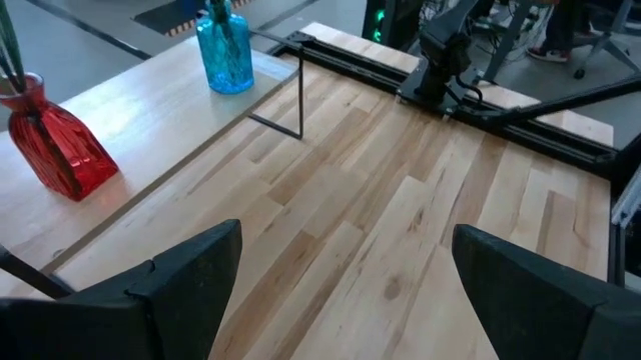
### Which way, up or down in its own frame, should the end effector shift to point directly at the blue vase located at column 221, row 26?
It's up in the gripper's frame.

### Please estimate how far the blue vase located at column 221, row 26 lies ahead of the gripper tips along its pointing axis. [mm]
330 millimeters ahead.

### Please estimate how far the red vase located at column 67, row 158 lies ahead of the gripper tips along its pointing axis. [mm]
187 millimeters ahead.

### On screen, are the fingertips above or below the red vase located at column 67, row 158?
In the frame, the fingertips are below the red vase located at column 67, row 158.

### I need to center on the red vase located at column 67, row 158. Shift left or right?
That's left.

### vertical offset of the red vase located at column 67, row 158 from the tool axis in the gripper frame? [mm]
You'd move 24 millimeters down.

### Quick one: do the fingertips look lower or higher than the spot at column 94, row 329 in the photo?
The fingertips are higher in the photo.

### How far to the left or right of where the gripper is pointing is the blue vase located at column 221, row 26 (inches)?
Probably 5.2 inches to the left.

